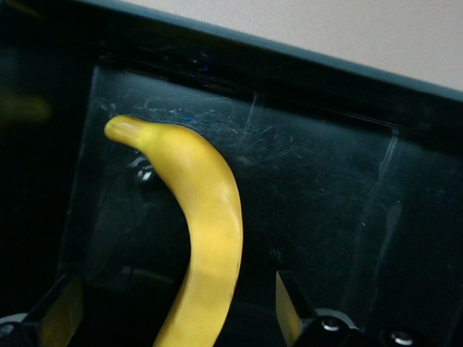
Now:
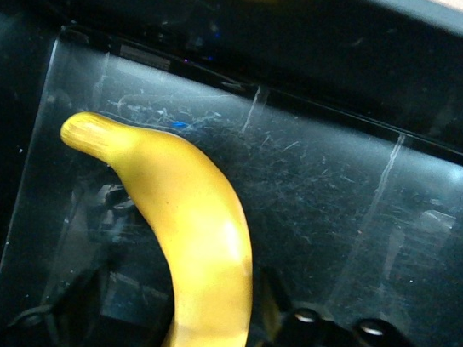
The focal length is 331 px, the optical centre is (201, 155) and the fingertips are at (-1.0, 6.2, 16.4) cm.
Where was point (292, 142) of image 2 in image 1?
[267, 127]
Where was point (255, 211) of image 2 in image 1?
[244, 178]
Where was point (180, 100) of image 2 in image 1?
[185, 102]
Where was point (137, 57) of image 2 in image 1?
[154, 74]
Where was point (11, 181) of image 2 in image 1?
[70, 166]
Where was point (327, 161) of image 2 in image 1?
[293, 139]
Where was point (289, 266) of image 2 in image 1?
[272, 218]
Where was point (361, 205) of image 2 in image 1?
[321, 169]
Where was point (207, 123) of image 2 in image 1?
[205, 117]
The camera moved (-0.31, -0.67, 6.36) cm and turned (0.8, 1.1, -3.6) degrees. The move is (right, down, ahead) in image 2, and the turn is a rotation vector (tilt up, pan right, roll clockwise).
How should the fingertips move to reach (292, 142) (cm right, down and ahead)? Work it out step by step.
Same point in image 1: (267, 127)
Lens distortion: small
With the camera's turn undone = (267, 127) rotated by (-0.8, -1.1, 3.6) degrees = (262, 136)
Parallax in x = 262 - 292 = -30 px
Pixels from centre = 262 - 201 = 61 px
Depth = (focal length · move right - pixels from centre · move ahead) / parallax = (331 · (-0.31) - 61 · 6.36) / (-30) = (-102.61 - 387.96) / (-30) = -490.57 / (-30) = 16.4 cm
Right of the camera = (x - centre x) · depth / focal length = (292 - 201) · 16.4 / 331 = 4.5 cm
Down from the camera = (y - centre y) · depth / focal length = (142 - 155) · 16.4 / 331 = -0.6 cm
From the fingertips = (right, down, depth) - fingertips = (4.5, -0.6, 16.4) - (-1.0, 6.2, 16.4) = (5.5, -6.8, 0.0) cm
If I closed now, would that point be between the fingertips? no
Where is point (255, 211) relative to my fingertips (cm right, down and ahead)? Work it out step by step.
Same point in image 1: (244, 178)
Lens distortion: small
With the camera's turn undone = (244, 178) rotated by (-0.8, -1.1, 3.6) degrees = (236, 185)
Parallax in y = 185 - 211 = -26 px
Pixels from centre = 185 - 155 = 30 px
Depth = (focal length · move down - pixels from centre · move ahead) / parallax = (331 · (-0.67) - 30 · 6.36) / (-26) = (-221.77 - 190.8) / (-26) = -412.57 / (-26) = 15.9 cm
Right of the camera = (x - centre x) · depth / focal length = (255 - 201) · 15.9 / 331 = 2.6 cm
Down from the camera = (y - centre y) · depth / focal length = (211 - 155) · 15.9 / 331 = 2.7 cm
From the fingertips = (right, down, depth) - fingertips = (2.6, 2.7, 15.9) - (-1.0, 6.2, 16.4) = (3.6, -3.5, -0.5) cm
If I closed now, would that point be between the fingertips? no
